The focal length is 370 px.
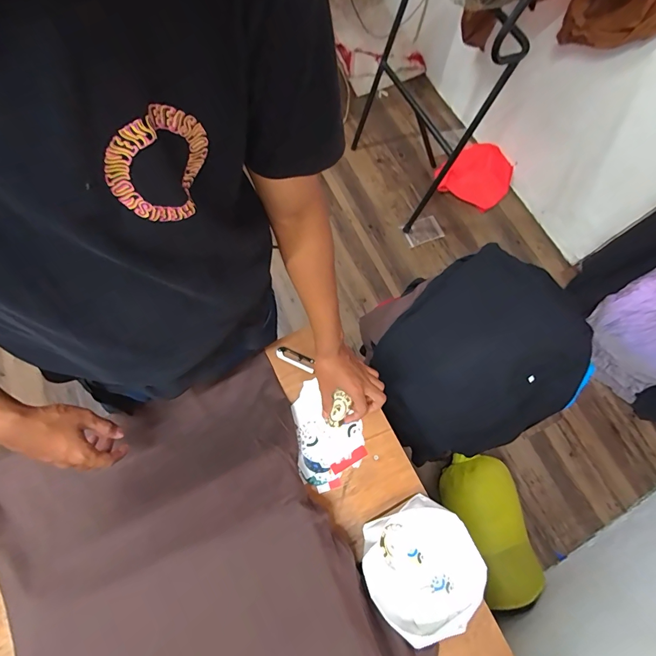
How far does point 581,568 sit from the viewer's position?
1.668 meters

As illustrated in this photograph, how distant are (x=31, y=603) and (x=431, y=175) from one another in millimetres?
2045

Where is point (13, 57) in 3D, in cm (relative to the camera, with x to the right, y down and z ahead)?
(-14.2, -12.2, 16.7)

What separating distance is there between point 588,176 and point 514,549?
149.7cm

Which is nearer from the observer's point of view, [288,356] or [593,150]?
[288,356]

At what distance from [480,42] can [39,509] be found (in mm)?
2012

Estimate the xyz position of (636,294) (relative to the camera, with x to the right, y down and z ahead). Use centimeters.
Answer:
(124.5, -13.6, 149.4)

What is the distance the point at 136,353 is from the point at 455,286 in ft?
2.509

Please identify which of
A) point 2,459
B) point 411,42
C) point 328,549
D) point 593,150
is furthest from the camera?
point 411,42

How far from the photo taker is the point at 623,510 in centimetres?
140.9

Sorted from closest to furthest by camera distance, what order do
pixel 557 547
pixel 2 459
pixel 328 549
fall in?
pixel 328 549
pixel 2 459
pixel 557 547

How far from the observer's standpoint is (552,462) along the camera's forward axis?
1472 millimetres

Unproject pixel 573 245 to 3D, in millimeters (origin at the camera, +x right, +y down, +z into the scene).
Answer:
(1149, -385, 1729)

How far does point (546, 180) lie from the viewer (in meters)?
1.715

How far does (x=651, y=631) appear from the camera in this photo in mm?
1470

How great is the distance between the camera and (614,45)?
4.022 feet

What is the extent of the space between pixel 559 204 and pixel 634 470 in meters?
1.179

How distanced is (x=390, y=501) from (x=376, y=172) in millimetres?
1667

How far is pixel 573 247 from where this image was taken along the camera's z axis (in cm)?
173.6

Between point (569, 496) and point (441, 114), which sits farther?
point (441, 114)

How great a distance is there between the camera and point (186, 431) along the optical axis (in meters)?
0.660

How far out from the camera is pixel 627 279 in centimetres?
153.5
